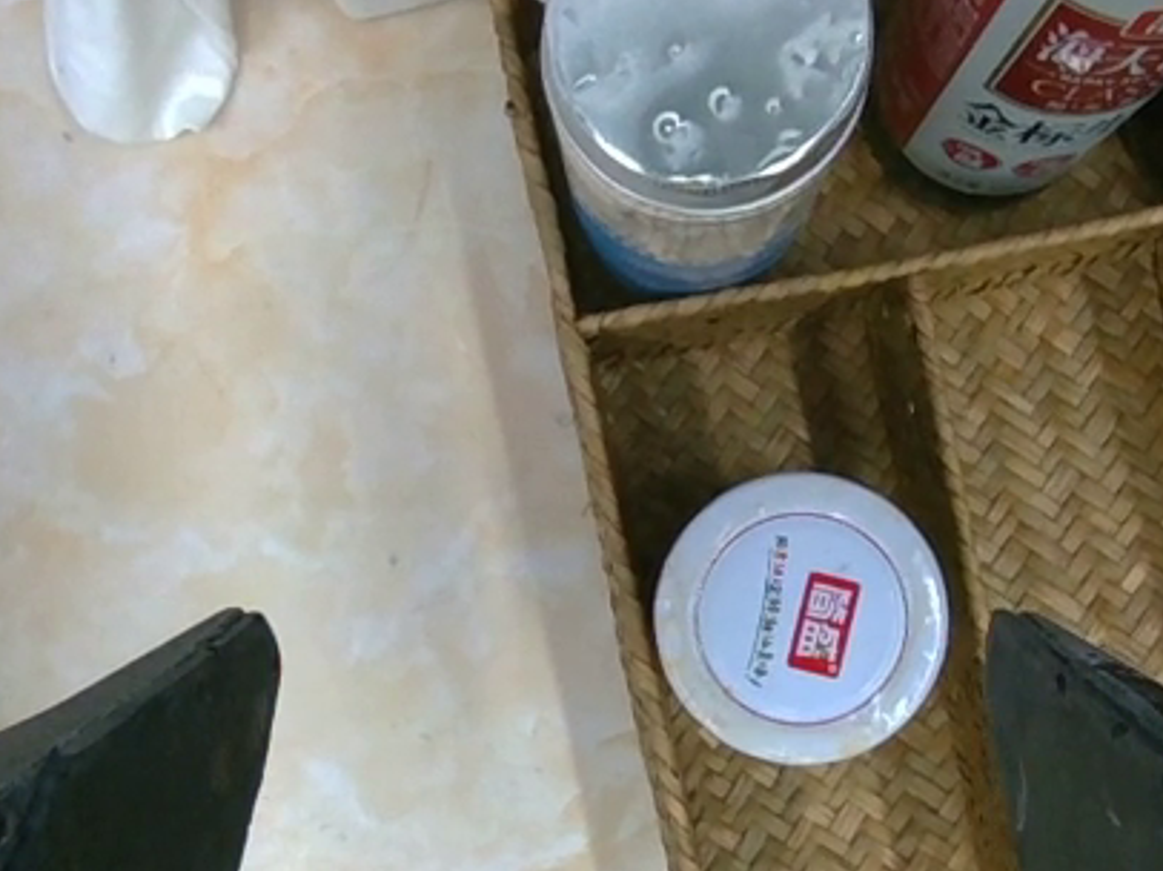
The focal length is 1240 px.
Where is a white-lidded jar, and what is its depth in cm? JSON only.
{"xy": [803, 597], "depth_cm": 26.0}
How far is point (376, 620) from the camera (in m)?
0.359
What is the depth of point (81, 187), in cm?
36.7
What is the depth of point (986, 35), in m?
0.250
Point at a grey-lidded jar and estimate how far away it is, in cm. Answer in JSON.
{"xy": [708, 10], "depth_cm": 20.9}
